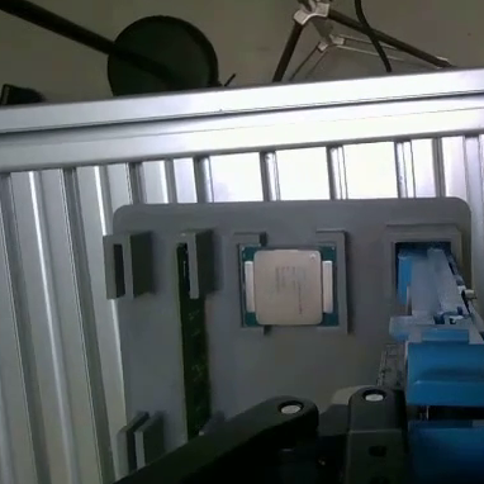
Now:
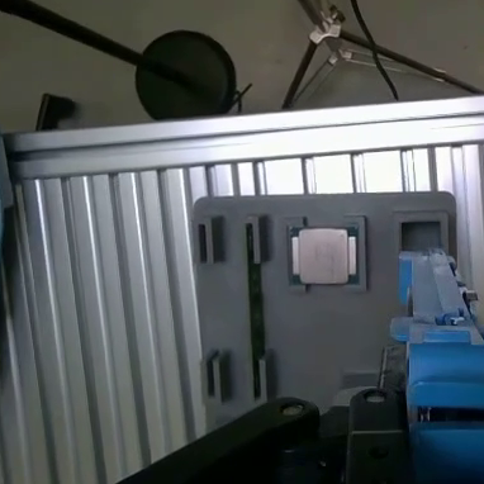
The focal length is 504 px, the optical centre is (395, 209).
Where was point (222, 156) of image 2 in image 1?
[152, 149]
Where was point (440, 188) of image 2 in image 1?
[448, 193]
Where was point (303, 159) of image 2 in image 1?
[263, 153]
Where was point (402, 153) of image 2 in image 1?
[397, 146]
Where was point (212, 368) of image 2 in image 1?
[133, 441]
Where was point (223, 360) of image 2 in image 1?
[153, 427]
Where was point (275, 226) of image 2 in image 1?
[223, 245]
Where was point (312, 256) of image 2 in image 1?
[272, 287]
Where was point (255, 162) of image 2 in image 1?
[197, 158]
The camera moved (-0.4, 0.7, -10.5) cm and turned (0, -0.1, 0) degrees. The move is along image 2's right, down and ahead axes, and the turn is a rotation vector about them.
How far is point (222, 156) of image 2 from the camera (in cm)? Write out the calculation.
Match in image 1: (152, 149)
Lens distortion: small
Corrected for the turn = (152, 149) rotated by (0, 0.1, 0) degrees = (153, 149)
Parallax in x = 153 - 222 = -69 px
Pixels from centre = 153 - 395 = -242 px
Depth = (focal length · move right - pixels from centre · move ahead) / parallax = (504 · (-0.4) - (-242) · (-10.5)) / (-69) = (-201.6 - 2541) / (-69) = -2742.6 / (-69) = 39.7 cm
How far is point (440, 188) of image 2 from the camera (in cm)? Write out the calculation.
Match in image 1: (448, 193)
Lens distortion: small
Corrected for the turn = (448, 193) rotated by (0, 0.1, 0) degrees = (449, 193)
Parallax in x = 449 - 440 = 9 px, too small to triangulate
Depth by eye ≈ 39.4 cm
